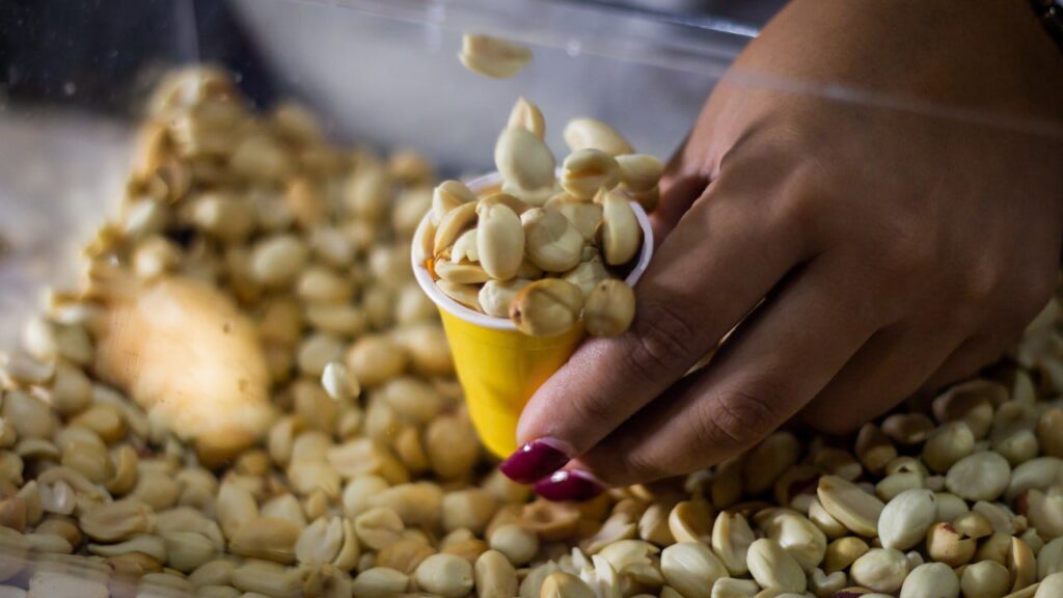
The distance between the lens and the white cup rim located at (492, 319) is 317mm.
In camera coordinates, the plastic container located at (503, 348) has a depth of 323mm.
In this photo, of point (699, 284) and point (412, 444), the one closer to the camera is point (699, 284).
Weighing point (205, 315) against point (988, 9) for camera distance, the nearer is point (988, 9).
The z-distance from the camera to the blanched peanut located at (498, 241) is 307mm.
